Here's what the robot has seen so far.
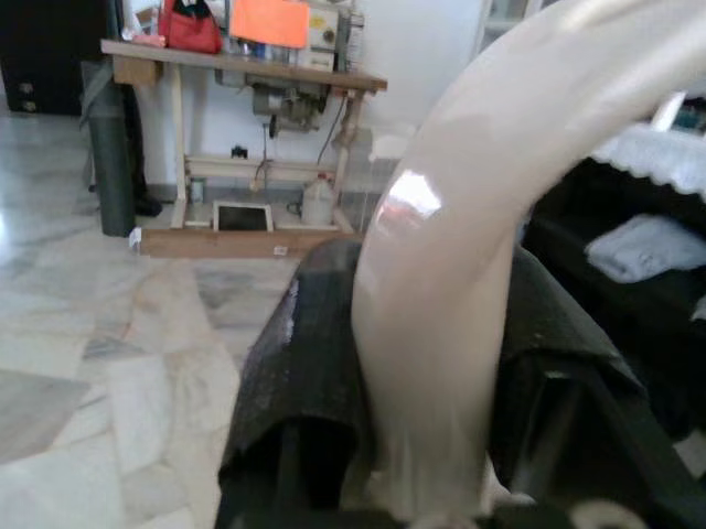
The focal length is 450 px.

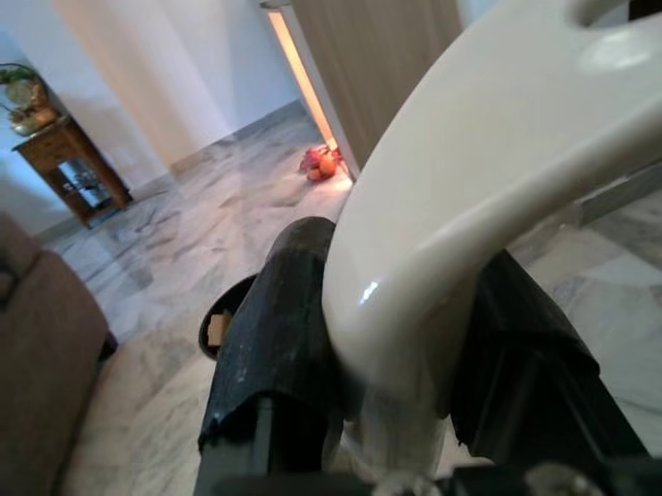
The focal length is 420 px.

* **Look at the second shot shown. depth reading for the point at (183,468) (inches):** 41.0
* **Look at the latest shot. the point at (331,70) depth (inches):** 46.9
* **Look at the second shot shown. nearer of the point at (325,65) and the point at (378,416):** point at (378,416)
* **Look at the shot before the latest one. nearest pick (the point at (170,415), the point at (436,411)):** point at (436,411)
